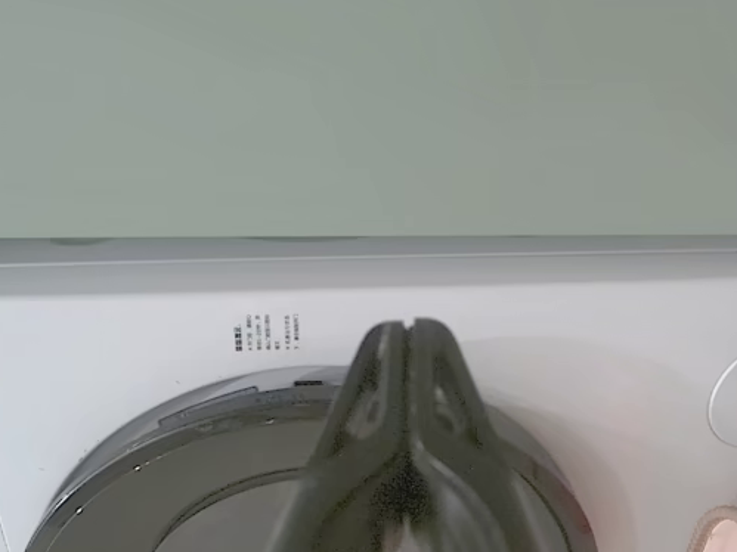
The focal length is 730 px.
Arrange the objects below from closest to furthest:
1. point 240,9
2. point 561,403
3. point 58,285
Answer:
point 240,9 → point 58,285 → point 561,403

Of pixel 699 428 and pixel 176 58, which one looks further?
pixel 699 428

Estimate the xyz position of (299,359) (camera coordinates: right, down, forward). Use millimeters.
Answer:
(-52, 64, 555)

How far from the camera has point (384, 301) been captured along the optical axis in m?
0.541

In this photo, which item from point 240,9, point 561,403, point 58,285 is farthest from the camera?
point 561,403

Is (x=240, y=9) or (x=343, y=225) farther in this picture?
(x=343, y=225)

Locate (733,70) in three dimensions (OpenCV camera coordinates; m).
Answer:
(0.264, -0.149, 0.511)

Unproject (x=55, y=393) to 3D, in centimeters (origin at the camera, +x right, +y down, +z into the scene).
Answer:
(-23.3, 8.8, 55.1)

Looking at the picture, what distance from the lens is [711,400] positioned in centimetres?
61.3

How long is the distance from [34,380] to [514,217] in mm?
377

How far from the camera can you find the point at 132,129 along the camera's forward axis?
0.491 m

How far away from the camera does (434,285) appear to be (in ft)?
1.777

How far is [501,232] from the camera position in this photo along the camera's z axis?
54.3 cm

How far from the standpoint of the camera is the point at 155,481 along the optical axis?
0.552m

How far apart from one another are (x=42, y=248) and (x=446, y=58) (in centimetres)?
31.9

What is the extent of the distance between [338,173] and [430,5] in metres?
0.128

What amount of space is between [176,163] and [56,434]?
0.773 ft

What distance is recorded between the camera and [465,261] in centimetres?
55.6

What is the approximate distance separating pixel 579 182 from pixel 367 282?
176 mm

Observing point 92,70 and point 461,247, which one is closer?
point 92,70

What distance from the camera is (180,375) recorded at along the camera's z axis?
21.76 inches

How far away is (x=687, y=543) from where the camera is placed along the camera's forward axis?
0.682m

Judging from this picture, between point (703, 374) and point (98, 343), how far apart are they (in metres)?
0.488
